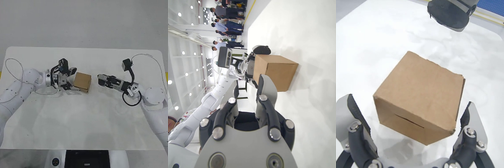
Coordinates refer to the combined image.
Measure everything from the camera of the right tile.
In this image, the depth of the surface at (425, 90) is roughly 0.10 meters.
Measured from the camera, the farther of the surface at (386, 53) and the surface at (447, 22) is the surface at (386, 53).
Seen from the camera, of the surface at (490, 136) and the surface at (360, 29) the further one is the surface at (360, 29).
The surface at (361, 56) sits 0.23 meters from the camera.
